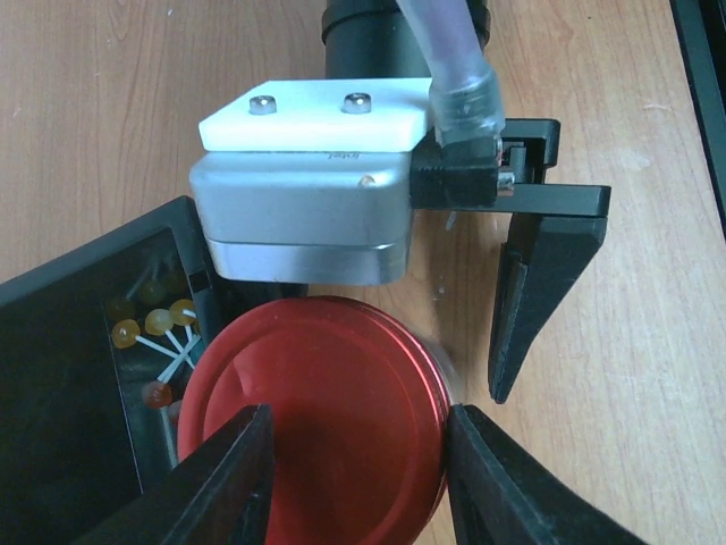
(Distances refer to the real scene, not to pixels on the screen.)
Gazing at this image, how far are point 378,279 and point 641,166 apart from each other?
0.591 ft

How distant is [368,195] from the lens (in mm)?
78

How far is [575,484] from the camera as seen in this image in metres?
0.19

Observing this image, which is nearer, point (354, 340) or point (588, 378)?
point (354, 340)

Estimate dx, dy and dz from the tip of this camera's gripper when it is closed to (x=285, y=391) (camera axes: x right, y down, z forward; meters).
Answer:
(-0.017, -0.008, 0.003)

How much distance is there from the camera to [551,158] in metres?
0.14

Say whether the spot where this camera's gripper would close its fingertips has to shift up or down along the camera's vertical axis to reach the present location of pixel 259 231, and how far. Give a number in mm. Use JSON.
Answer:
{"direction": "up", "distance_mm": 42}

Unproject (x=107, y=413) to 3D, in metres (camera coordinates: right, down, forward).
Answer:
(-0.131, 0.072, 0.229)

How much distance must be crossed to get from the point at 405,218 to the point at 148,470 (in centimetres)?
21.9

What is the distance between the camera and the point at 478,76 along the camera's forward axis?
0.08m

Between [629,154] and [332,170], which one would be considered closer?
[332,170]

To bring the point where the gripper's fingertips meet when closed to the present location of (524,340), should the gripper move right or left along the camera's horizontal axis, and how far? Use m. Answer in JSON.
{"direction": "right", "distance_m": 0.056}

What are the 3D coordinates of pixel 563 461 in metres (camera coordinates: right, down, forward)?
(0.089, 0.081, 0.191)

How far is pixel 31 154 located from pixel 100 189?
0.217 ft

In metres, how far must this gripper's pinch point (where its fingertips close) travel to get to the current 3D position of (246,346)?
0.03

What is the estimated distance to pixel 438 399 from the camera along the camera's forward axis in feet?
0.31

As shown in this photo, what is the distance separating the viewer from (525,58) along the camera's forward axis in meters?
0.23

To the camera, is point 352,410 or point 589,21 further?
point 589,21

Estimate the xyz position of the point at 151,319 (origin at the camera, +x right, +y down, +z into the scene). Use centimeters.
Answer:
(-11.0, 2.4, 23.4)

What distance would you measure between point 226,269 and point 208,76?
0.749ft

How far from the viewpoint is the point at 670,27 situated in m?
0.21

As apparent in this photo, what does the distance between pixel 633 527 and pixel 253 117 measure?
0.694 feet

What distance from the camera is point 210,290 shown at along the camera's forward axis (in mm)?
152

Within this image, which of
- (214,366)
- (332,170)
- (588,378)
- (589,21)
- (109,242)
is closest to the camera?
(332,170)

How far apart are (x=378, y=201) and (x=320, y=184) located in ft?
0.04

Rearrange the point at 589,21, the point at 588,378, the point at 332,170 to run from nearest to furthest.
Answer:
1. the point at 332,170
2. the point at 588,378
3. the point at 589,21

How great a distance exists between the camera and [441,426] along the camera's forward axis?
91 mm
